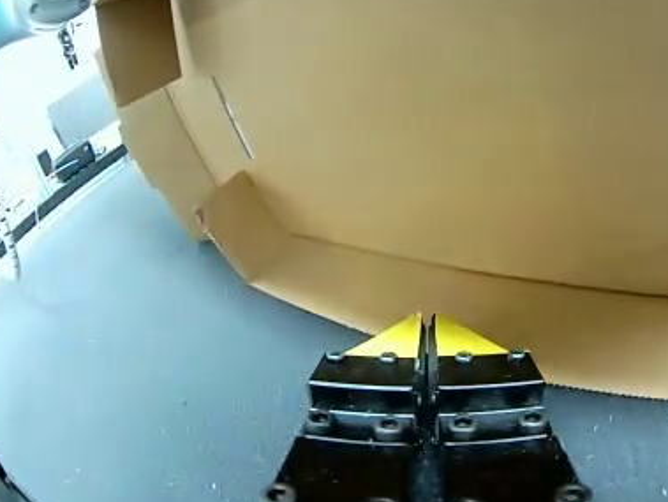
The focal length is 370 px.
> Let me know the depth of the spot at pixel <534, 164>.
~8.1 centimeters
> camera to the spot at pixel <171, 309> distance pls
~18.3 centimeters
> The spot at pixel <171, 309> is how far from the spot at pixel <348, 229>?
~10.6 centimeters
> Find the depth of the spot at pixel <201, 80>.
~14.8 centimeters
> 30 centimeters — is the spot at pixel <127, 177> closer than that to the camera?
No
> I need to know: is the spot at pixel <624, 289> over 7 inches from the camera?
No
